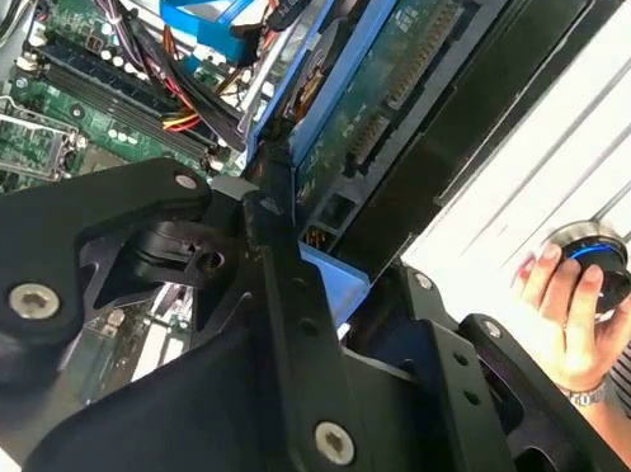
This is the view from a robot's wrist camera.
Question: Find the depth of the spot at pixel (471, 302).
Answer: 50.3 centimeters

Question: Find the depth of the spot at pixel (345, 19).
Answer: 15.0 centimeters

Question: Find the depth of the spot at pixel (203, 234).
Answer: 10.4 centimeters

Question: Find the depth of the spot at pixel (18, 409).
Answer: 6.1 centimeters

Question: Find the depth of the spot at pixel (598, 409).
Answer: 51.9 centimeters

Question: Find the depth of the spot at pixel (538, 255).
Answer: 47.5 centimeters

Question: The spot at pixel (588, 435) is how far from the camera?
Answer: 9.8 centimeters

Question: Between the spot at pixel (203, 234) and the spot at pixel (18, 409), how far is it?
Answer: 5.1 centimeters

